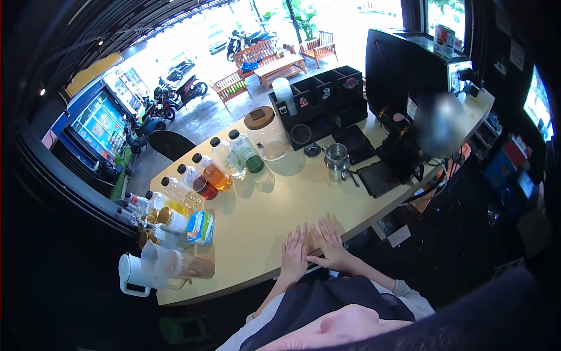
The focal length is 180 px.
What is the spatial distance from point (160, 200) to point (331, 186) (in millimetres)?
752

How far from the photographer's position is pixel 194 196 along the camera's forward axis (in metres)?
0.79

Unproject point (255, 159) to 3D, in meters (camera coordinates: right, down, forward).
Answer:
(-0.124, -0.095, 0.780)

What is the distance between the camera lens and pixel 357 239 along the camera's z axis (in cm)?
120.0

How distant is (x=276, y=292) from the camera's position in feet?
1.40

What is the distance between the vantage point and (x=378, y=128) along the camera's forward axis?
0.77m

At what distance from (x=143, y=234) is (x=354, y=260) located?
827 millimetres

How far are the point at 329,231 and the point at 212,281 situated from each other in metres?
0.50

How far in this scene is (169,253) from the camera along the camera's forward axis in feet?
1.52

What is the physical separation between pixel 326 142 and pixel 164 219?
771mm

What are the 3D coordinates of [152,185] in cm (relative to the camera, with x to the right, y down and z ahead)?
(-89.3, 3.0, 98.4)

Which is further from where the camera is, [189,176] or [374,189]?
[189,176]

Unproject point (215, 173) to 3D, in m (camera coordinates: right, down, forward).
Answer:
(-0.291, -0.031, 0.729)

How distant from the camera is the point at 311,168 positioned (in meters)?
0.74

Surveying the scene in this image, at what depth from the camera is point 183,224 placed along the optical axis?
66.3 cm

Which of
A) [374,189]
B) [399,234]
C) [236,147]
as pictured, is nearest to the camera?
[374,189]

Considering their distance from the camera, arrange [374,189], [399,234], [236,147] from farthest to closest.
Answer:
[399,234], [236,147], [374,189]

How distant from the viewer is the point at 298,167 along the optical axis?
0.75 meters

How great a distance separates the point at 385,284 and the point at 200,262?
0.64 m

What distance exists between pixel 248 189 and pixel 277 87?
44.1cm

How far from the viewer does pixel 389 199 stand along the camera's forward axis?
1.914 feet

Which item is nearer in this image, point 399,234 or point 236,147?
point 236,147
